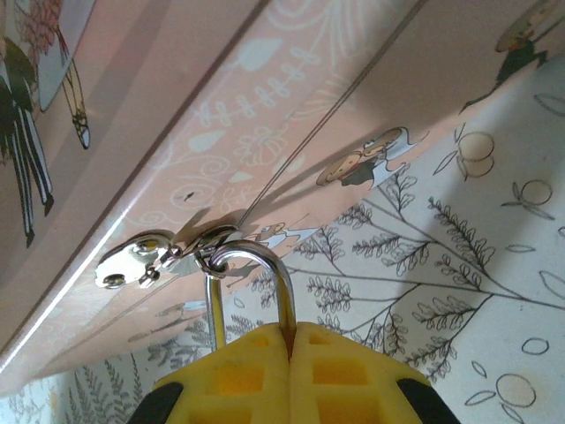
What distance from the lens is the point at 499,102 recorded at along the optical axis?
9.9 cm

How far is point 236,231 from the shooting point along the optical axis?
3.71 inches

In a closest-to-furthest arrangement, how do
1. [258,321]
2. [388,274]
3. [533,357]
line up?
1. [533,357]
2. [388,274]
3. [258,321]

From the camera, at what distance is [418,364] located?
0.362 feet

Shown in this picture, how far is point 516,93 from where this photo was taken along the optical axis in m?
0.096

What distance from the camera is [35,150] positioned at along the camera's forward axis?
3.47 inches

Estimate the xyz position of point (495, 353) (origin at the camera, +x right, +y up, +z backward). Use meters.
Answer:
(0.060, -0.041, -0.098)

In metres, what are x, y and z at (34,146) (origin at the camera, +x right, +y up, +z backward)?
(-0.065, 0.017, -0.088)

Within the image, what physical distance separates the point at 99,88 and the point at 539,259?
11.4 cm

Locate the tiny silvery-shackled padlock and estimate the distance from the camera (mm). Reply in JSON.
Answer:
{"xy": [251, 252], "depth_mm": 89}

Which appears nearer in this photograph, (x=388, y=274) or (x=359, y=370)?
(x=359, y=370)

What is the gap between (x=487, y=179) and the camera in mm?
100

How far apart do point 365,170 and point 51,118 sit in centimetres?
8.3

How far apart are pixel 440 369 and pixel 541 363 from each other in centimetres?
2.7

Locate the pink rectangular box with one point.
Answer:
(291, 106)

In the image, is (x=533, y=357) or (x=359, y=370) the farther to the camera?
(x=533, y=357)

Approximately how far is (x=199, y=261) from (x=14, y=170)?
6.2cm

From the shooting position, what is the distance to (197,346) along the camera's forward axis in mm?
177

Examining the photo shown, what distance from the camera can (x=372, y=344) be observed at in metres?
0.120
